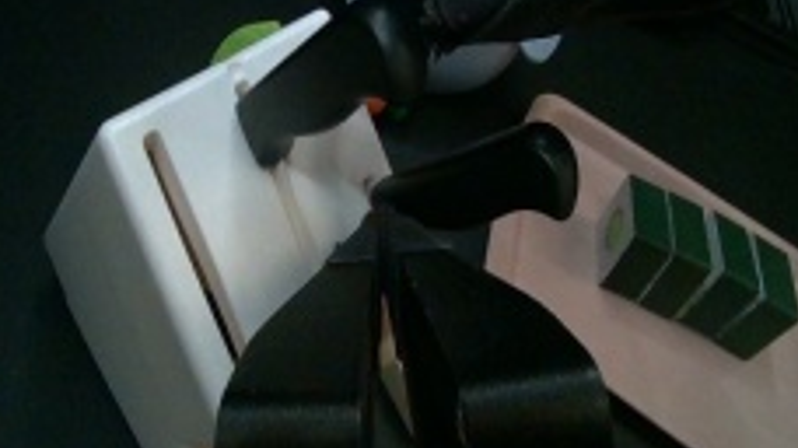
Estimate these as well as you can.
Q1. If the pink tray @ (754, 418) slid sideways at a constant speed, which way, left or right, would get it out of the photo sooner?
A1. Right.

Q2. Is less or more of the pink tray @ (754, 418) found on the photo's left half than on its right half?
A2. Less.

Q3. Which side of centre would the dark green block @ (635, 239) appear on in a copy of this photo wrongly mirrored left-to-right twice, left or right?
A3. Right.

